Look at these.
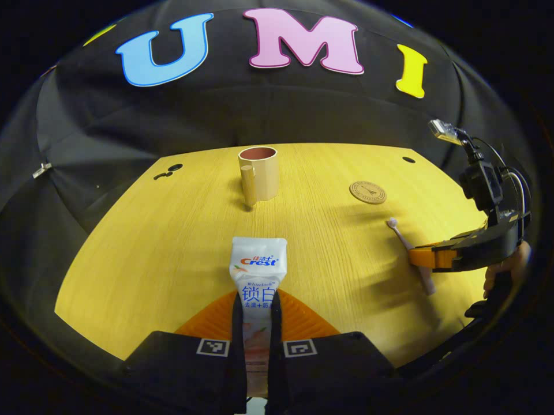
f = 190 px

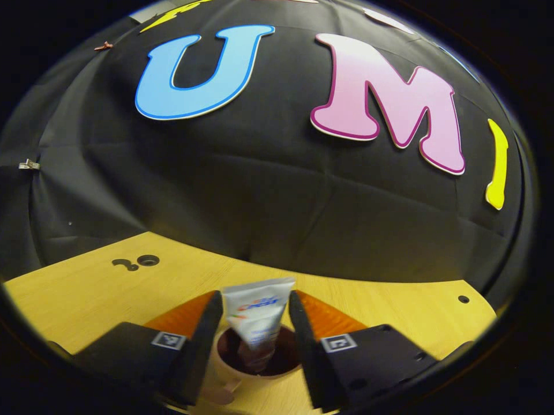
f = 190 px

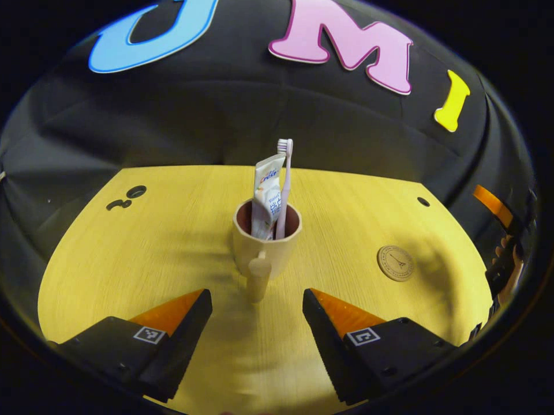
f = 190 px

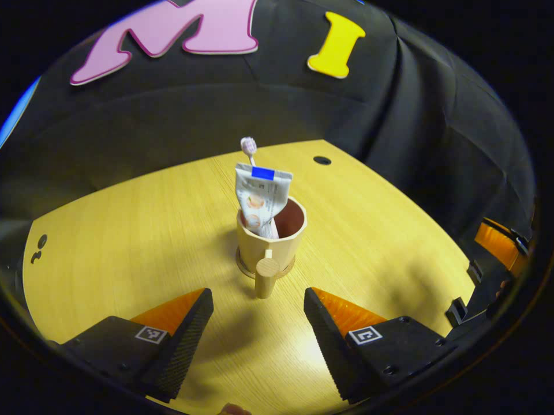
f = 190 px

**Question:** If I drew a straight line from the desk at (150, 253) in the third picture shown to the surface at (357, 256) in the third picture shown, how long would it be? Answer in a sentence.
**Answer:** The Euclidean distance from the desk at (150, 253) in the third picture shown to the surface at (357, 256) in the third picture shown measures 34.0 cm.

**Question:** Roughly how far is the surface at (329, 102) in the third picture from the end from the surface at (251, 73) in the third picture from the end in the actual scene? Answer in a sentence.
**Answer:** The segment joining the surface at (329, 102) in the third picture from the end and the surface at (251, 73) in the third picture from the end has a length of 14.6 cm.

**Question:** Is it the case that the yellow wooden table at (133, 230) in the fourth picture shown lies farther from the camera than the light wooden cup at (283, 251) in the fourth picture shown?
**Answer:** Yes.

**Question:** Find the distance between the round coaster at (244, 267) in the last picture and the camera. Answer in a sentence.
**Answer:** From where the picture was taken, the round coaster at (244, 267) in the last picture is about 25.5 cm away.

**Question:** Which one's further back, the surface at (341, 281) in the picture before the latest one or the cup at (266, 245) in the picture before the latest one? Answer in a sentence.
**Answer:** Comparing the cup at (266, 245) in the picture before the latest one and the surface at (341, 281) in the picture before the latest one, the more distant object is the surface at (341, 281) in the picture before the latest one.

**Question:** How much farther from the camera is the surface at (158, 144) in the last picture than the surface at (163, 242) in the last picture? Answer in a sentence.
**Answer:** The offset in depth of the surface at (158, 144) in the last picture relative to the surface at (163, 242) in the last picture is 6.8 cm.

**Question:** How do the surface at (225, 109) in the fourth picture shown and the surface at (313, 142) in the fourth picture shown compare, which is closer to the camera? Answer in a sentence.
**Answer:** Of the surface at (225, 109) in the fourth picture shown and the surface at (313, 142) in the fourth picture shown, the lower depth value goes to the surface at (225, 109) in the fourth picture shown.

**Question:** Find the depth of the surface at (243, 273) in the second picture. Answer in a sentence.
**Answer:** The distance from the camera to the surface at (243, 273) in the second picture is 36.3 cm.

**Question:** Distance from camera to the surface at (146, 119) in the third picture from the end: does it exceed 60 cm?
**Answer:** No.

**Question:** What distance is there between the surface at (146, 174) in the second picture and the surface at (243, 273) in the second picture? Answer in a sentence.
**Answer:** In the real scene, the surface at (146, 174) in the second picture and the surface at (243, 273) in the second picture are separated by 34.4 cm, point to point.

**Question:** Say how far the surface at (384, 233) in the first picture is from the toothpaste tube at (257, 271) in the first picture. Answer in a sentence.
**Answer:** The straight-line distance between the surface at (384, 233) in the first picture and the toothpaste tube at (257, 271) in the first picture is 25.5 cm.

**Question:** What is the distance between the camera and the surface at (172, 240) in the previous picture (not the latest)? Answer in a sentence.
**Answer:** Seen from the camera, the surface at (172, 240) in the previous picture (not the latest) lies at a depth of 26.1 cm.

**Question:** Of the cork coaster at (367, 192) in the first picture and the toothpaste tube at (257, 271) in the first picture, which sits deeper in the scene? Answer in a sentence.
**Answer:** Of the cork coaster at (367, 192) in the first picture and the toothpaste tube at (257, 271) in the first picture, the one sitting further away is the cork coaster.

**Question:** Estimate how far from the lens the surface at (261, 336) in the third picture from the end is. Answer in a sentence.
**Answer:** The camera is separated from the surface at (261, 336) in the third picture from the end by 10.0 cm.

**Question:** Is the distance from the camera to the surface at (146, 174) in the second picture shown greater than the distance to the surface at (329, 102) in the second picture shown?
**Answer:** Yes.

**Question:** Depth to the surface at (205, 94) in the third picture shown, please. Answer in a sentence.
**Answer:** The camera sees the surface at (205, 94) in the third picture shown at a depth of 28.3 cm.

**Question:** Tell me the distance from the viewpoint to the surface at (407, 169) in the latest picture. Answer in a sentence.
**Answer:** Looking through the camera, the surface at (407, 169) in the latest picture is about 55.0 cm away.

